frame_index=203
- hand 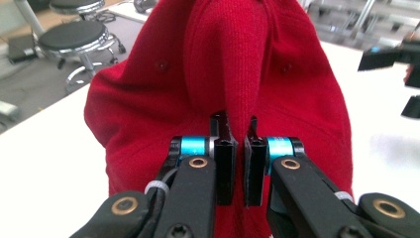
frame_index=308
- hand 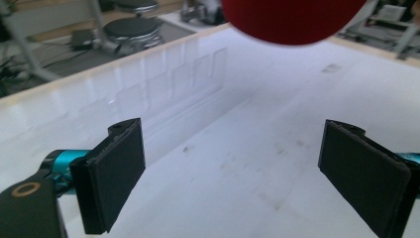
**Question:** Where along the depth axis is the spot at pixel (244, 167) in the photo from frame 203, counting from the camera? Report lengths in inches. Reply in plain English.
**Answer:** From the look of it, the spot at pixel (244, 167) in the photo from frame 203 is 3.5 in from the camera.

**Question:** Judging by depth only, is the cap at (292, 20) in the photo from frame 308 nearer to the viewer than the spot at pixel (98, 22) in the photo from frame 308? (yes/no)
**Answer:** yes

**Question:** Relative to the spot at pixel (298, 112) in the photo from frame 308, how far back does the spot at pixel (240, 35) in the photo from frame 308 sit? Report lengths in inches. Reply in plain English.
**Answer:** The distance from the camera to the spot at pixel (240, 35) in the photo from frame 308 exceeds that to the spot at pixel (298, 112) in the photo from frame 308 by 9.3 in.

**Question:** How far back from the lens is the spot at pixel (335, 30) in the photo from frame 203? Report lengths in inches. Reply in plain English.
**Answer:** From the lens, the spot at pixel (335, 30) in the photo from frame 203 is about 94.5 in away.

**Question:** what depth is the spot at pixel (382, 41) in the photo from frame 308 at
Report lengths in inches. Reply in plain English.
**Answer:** The spot at pixel (382, 41) in the photo from frame 308 sits 102.3 in from the camera.

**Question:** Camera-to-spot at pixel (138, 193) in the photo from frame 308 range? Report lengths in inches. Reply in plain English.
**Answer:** The distance between the lens and the spot at pixel (138, 193) in the photo from frame 308 is 8.7 in.

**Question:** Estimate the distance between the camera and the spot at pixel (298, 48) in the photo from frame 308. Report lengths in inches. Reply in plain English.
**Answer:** Measured from the camera, the spot at pixel (298, 48) in the photo from frame 308 is 19.9 in away.

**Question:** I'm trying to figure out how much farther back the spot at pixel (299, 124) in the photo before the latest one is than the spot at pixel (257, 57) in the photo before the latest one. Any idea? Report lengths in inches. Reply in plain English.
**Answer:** Along the depth axis, the spot at pixel (299, 124) in the photo before the latest one lies beyond the spot at pixel (257, 57) in the photo before the latest one by 1.8 in.

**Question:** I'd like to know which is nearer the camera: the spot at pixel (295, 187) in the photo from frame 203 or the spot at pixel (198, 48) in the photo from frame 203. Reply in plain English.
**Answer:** Between the spot at pixel (295, 187) in the photo from frame 203 and the spot at pixel (198, 48) in the photo from frame 203, the one that comes first in depth is the spot at pixel (295, 187) in the photo from frame 203.

